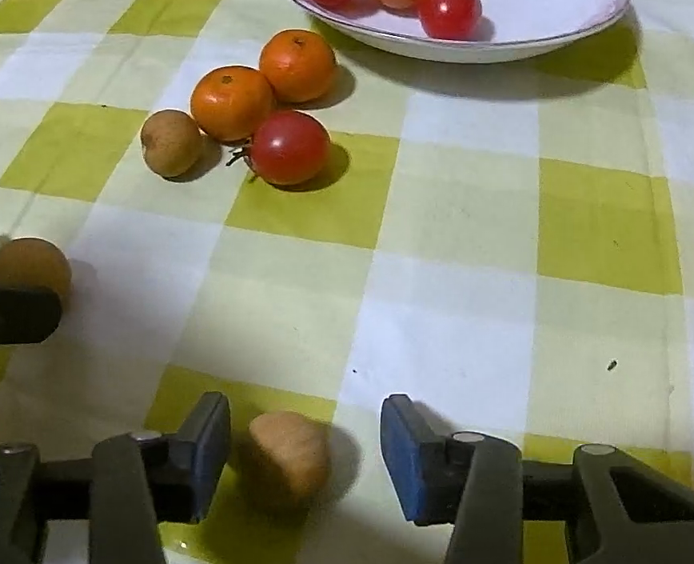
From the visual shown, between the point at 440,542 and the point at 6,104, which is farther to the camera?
the point at 6,104

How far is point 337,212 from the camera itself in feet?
0.71

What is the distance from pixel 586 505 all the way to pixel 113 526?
0.209 ft

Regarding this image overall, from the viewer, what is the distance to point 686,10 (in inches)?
11.12

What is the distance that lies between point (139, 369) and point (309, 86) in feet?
0.43

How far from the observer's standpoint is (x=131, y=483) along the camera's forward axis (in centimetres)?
7.8

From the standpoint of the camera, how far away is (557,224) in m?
0.21

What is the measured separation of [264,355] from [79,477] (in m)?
0.10

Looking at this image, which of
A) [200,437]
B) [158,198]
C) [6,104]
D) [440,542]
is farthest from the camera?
[6,104]

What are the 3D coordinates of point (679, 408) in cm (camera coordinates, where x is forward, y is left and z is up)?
(16.8, -10.7, -4.1)

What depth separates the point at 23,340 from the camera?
164 mm

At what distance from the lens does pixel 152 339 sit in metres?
0.19

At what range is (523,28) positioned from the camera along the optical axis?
0.27 meters

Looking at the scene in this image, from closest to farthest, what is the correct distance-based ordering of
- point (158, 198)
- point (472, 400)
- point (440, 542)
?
point (440, 542)
point (472, 400)
point (158, 198)

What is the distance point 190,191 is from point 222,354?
72 mm

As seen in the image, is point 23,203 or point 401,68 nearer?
point 23,203

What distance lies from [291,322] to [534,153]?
120 millimetres

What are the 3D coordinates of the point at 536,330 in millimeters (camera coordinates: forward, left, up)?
(188, -62, -16)

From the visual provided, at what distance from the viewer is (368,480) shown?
163 millimetres

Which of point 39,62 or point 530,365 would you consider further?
point 39,62

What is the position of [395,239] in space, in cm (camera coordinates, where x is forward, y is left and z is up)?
(20.9, -1.7, 1.5)

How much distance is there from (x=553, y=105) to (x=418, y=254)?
0.10m

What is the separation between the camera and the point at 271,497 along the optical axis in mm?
149
